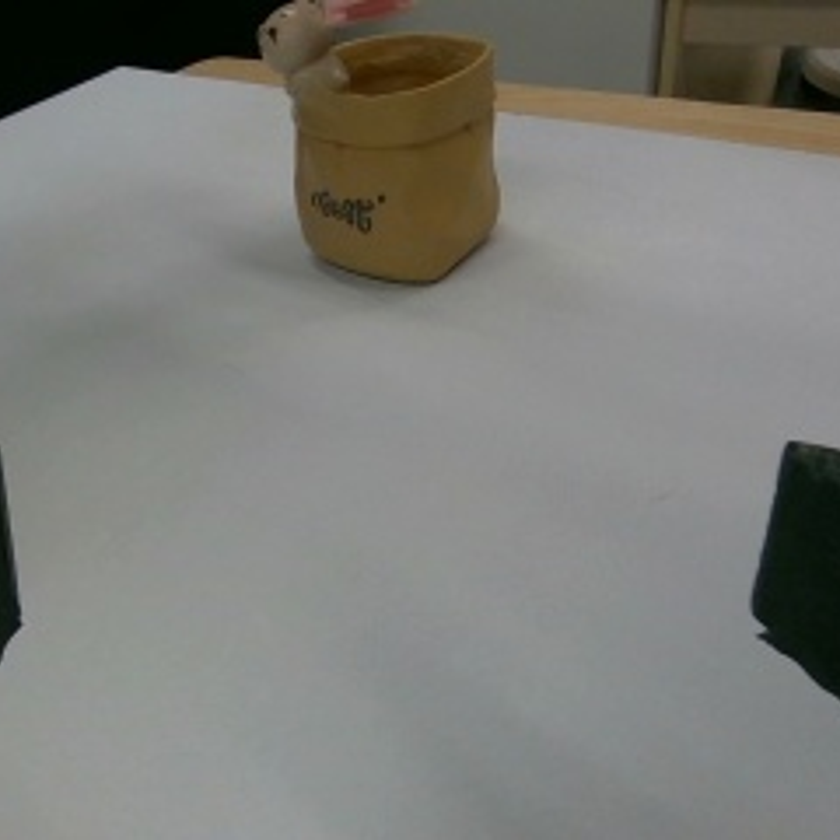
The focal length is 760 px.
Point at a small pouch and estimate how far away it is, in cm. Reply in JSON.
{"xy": [393, 148], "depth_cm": 27.2}
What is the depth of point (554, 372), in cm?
24.9
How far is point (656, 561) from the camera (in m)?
0.187
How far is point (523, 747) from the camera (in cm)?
15.8
